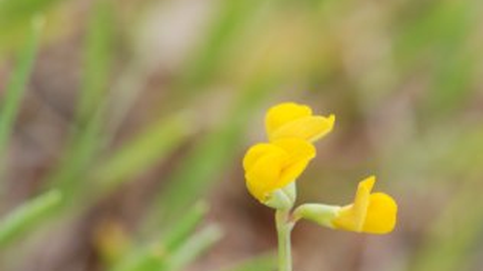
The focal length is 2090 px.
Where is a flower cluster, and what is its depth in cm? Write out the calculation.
Pixel: (295, 159)
Opposite edges: (266, 132), (388, 231)
Size in the image = √((388 − 266)² + (231 − 132)²) = 157 px
Real size ≈ 1.8 cm
Depth = focal length × real size ÷ size in the image = 2090 × 1.8 ÷ 157 = 24.0 cm
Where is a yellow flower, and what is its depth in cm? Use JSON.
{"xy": [275, 166], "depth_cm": 23.5}
